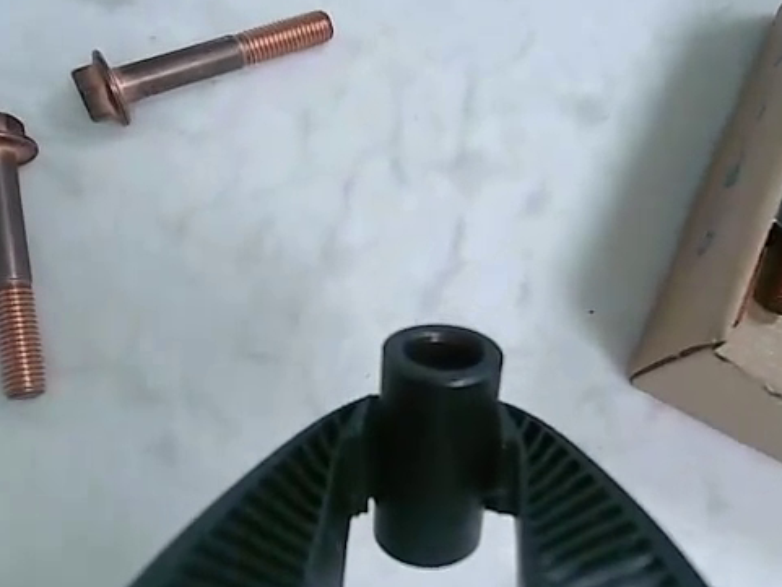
The sleeve: how wide? A rough figure will do. 0.02m
What is the longest measurement of the sleeve? A rough figure will do. 0.04m
